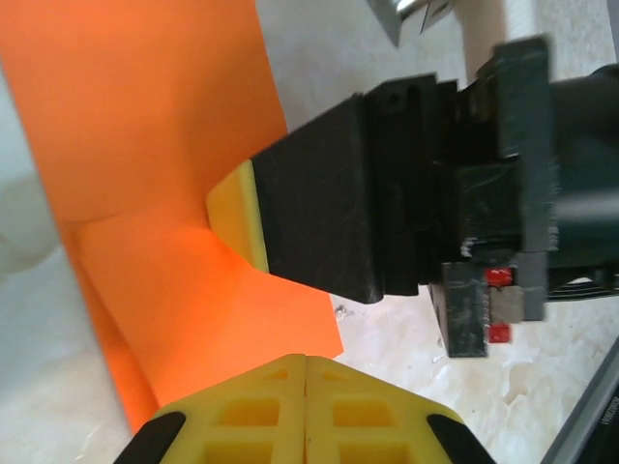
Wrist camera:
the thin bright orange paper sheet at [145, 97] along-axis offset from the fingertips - 0.073 meters
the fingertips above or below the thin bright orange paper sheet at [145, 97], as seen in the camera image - below
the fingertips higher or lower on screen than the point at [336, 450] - higher
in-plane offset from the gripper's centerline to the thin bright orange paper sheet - left by 0.058 meters, up by 0.057 meters
